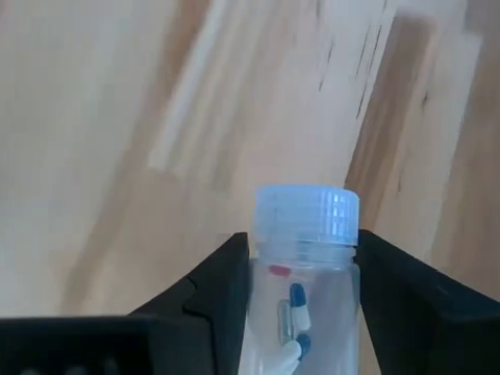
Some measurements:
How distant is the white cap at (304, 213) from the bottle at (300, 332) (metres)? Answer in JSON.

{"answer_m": 0.035}

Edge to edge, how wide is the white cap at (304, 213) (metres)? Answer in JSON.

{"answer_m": 0.016}

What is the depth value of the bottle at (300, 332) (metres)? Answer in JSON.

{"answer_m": 0.097}

